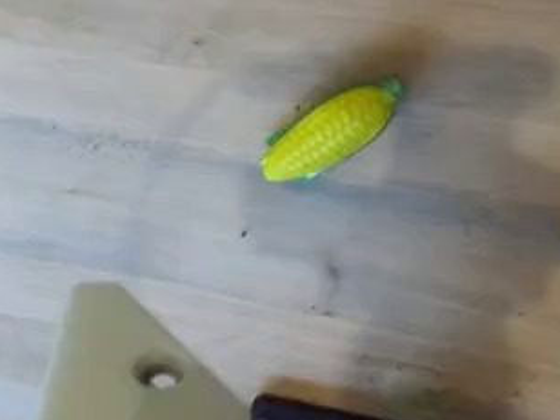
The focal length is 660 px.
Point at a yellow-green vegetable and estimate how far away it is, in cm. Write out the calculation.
Position in the image: (335, 131)
Endpoints: (261, 166), (404, 94)
Apparent size = sqrt((404 - 261)**2 + (166 - 94)**2) = 160 px
Actual size ~ 9.3 cm
Depth = focal length * actual size / apparent size = 660 * 9.3 / 160 = 38.4 cm
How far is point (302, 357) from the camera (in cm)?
40.7
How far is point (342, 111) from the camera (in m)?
0.368
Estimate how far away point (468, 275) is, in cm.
38.7
